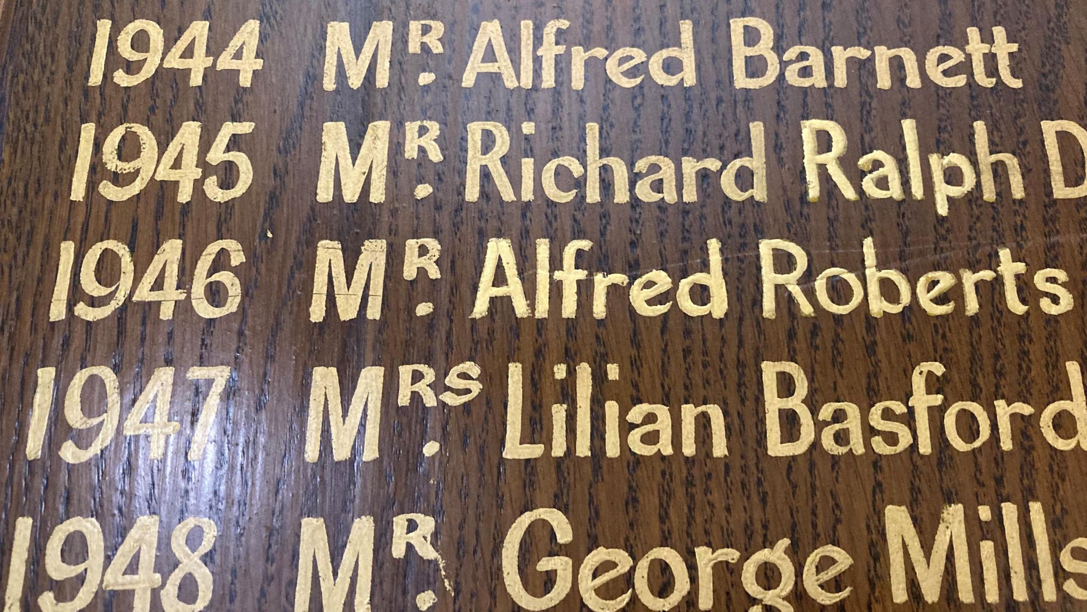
distance from camera to the letter m located at (x=934, y=560)?
1) 59.2 centimetres
2) 10.9 centimetres
3) 33.7 centimetres
4) 19.2 centimetres
3

distance from camera to point (x=178, y=215)?
1) 36.3 centimetres
2) 70.5 centimetres
1

distance from camera to point (x=1046, y=419)?
1) 34.6 centimetres
2) 57.3 centimetres
3) 95.0 centimetres
1

distance from camera to point (x=1003, y=181)?
1) 131.5 centimetres
2) 36.7 centimetres
3) 85.9 centimetres
4) 56.1 centimetres
2

